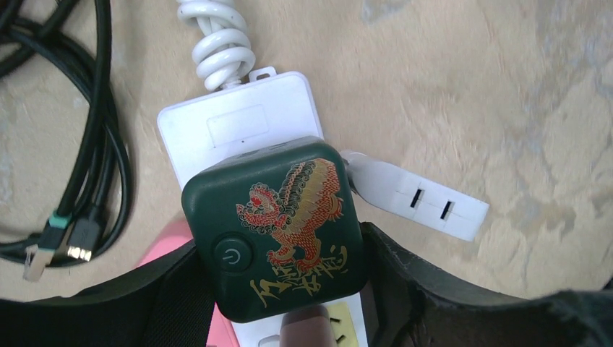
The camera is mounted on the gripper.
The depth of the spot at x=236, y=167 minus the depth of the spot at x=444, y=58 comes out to -8.6 cm.
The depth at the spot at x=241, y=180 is 9.8 cm.
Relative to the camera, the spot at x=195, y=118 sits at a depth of 14.8 cm.
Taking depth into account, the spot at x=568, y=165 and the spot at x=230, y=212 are 22.2 cm apart.
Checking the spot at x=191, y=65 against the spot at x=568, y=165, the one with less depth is the spot at x=191, y=65.
